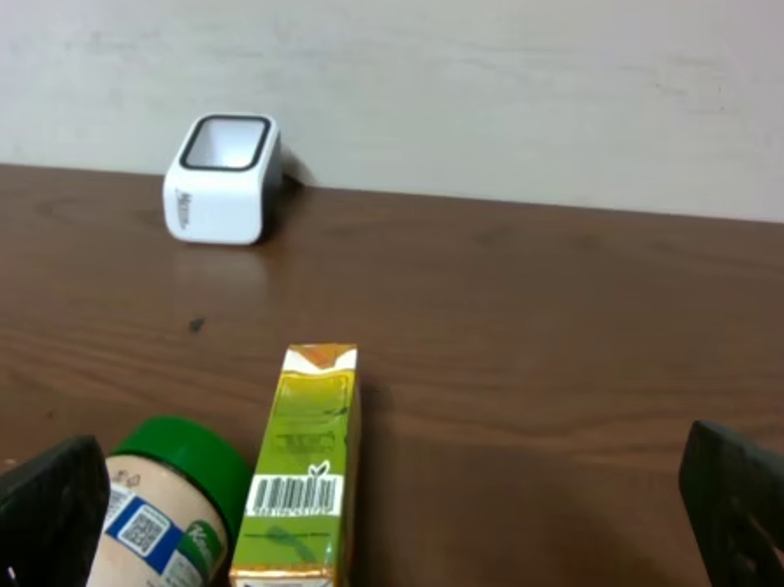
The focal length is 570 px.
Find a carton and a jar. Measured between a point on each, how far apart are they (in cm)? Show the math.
Carton: at (293, 538), depth: about 20.6 cm
Jar: at (181, 475), depth: about 22.1 cm
Difference across the image: about 4.9 cm
Depth difference = 22.1 - 20.6 = 1.5 cm
Straight-line distance = sqrt(difference across the image^2 + depth difference^2) = sqrt(4.9^2 + 1.5^2) = 5.1 cm
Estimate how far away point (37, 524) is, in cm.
7.4
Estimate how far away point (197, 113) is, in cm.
60.6
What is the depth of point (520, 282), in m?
0.46
